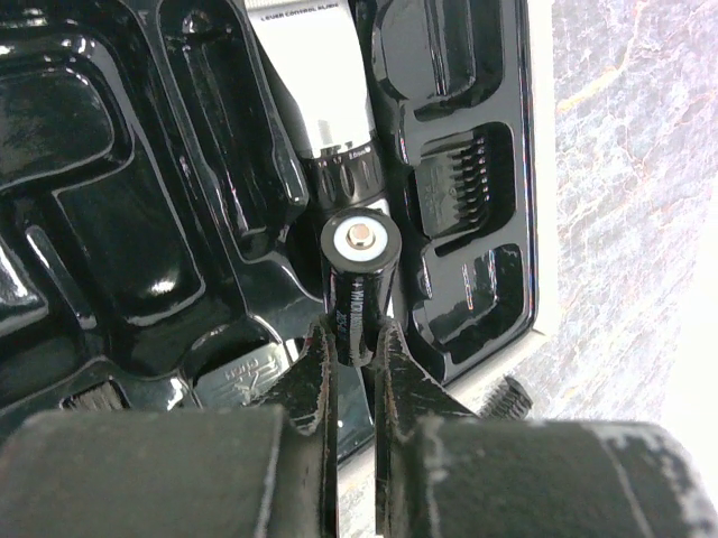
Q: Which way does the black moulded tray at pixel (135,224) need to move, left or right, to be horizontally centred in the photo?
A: right
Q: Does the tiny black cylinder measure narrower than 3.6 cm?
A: yes
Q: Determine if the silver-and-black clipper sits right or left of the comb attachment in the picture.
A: left
